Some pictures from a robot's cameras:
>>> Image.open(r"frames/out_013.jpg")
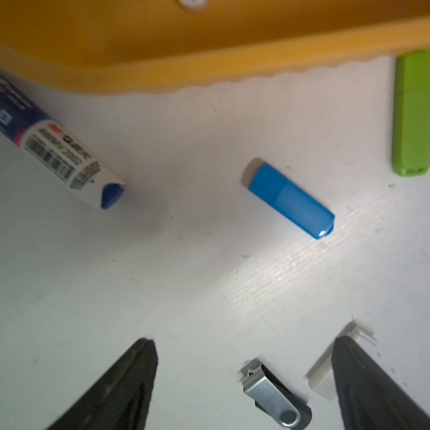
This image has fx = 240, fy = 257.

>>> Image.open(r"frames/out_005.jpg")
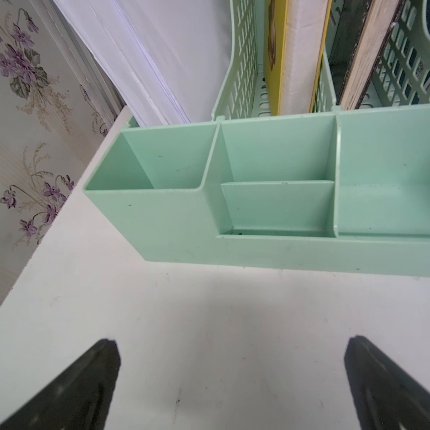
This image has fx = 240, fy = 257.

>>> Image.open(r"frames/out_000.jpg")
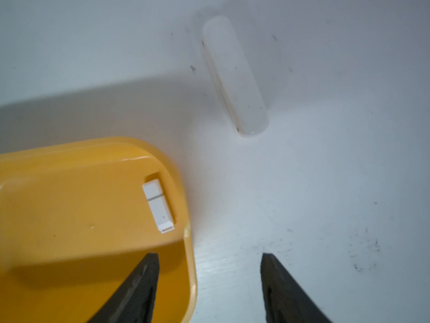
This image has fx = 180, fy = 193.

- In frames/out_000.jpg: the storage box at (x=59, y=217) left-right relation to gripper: left
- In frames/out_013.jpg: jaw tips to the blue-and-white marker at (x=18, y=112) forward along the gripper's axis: 5.3 cm
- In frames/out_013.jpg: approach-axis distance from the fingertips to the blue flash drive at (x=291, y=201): 5.8 cm
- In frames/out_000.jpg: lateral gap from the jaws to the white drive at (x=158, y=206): left by 5.1 cm
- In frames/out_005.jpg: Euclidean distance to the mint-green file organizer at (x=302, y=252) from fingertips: 9.2 cm
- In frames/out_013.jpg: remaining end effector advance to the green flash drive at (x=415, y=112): 6.7 cm
